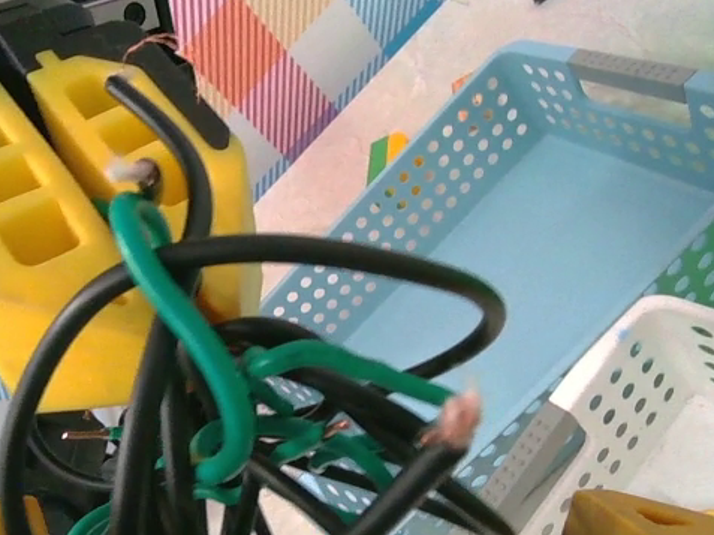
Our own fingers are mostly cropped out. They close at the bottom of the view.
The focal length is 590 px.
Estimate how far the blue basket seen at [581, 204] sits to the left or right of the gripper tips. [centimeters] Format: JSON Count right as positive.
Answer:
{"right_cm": 19.1}
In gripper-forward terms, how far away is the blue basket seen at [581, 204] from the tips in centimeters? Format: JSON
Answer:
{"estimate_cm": 31.8}
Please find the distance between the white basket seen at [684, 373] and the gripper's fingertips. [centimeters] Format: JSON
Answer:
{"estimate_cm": 26.4}
